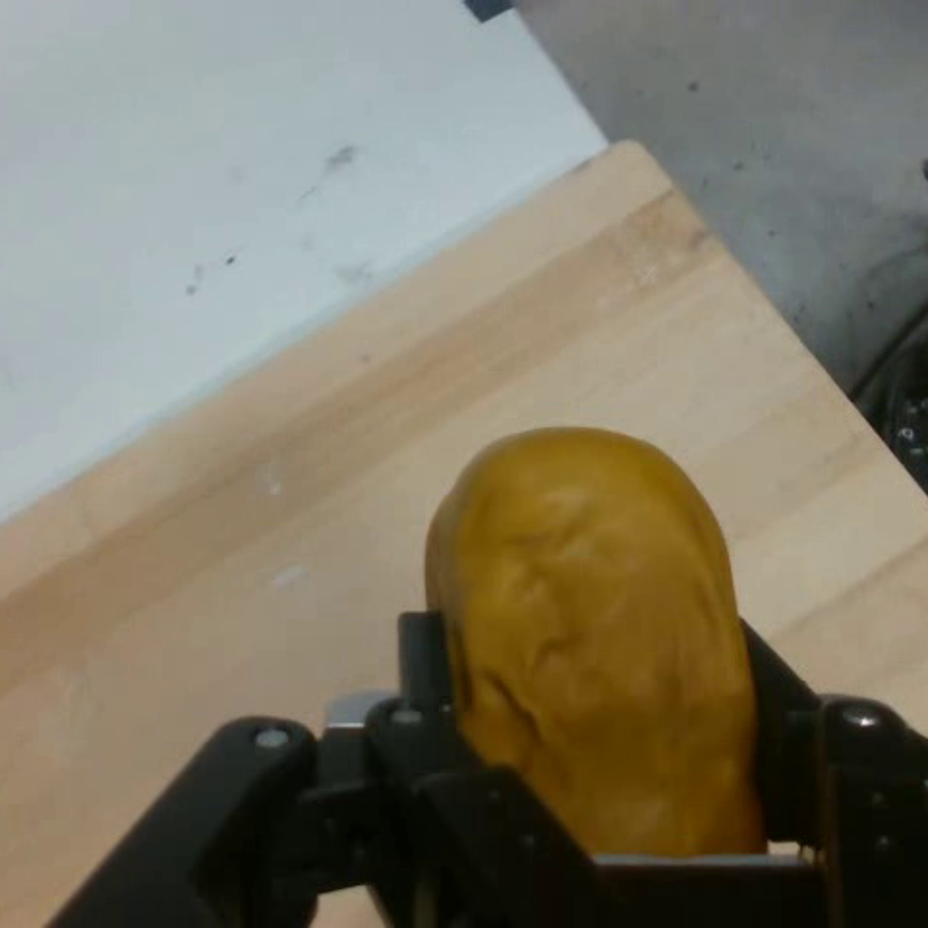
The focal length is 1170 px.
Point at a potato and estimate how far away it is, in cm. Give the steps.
Position in the image: (594, 629)
Opposite edges: (454, 678), (740, 623)
Apparent span = √((740 − 454)² + (678 − 623)²) = 291 px
Physical span ≈ 3.9 cm
Depth = focal length × physical span ÷ apparent span = 1170 × 3.9 ÷ 291 = 15.7 cm
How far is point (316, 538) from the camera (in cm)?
32.5
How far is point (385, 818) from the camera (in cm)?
12.9
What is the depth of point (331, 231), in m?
0.366
